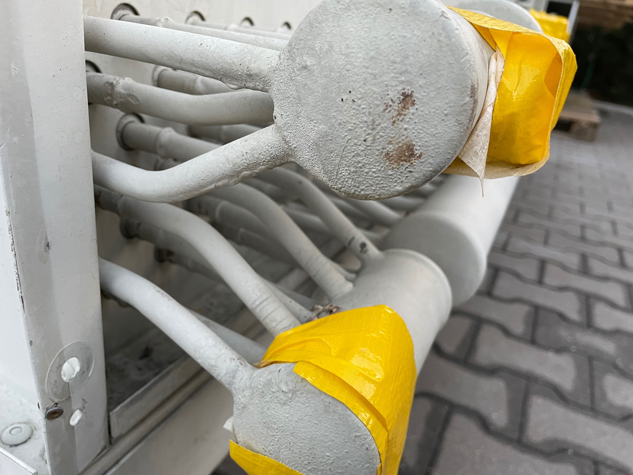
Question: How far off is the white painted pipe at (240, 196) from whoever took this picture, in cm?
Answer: 51.1 centimetres

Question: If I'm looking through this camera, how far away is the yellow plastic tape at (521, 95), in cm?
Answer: 33.8 centimetres

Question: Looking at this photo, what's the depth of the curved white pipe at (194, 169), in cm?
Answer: 36.1 centimetres

